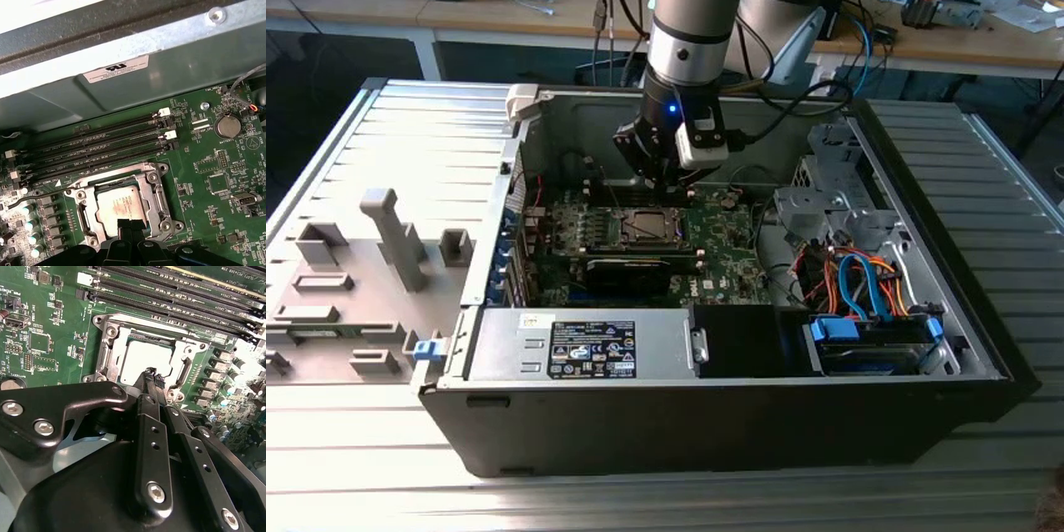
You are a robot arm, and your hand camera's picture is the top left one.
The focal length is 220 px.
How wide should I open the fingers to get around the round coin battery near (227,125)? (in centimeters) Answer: 2.2
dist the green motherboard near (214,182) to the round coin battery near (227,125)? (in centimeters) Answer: 5.4
